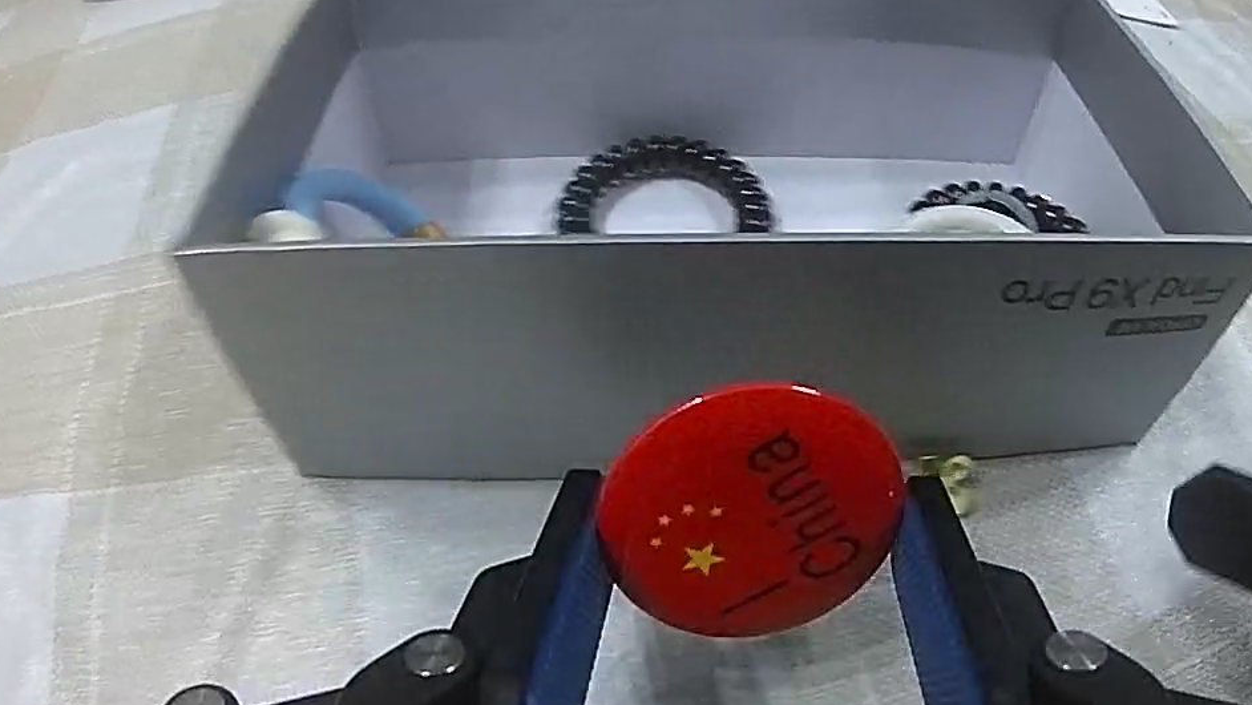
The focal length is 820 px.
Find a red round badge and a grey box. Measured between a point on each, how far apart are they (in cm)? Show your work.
Red round badge: at (751, 506), depth: about 10.5 cm
Grey box: at (500, 349), depth: about 11.9 cm
Difference in the image plane: about 4.2 cm
Depth difference = 11.9 - 10.5 = 1.4 cm
Straight-line distance = sqrt(difference in the image plane^2 + depth difference^2) = sqrt(4.2^2 + 1.4^2) = 4.4 cm
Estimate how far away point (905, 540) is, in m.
0.108
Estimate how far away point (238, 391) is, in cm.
15.4
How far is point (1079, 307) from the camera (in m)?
0.128
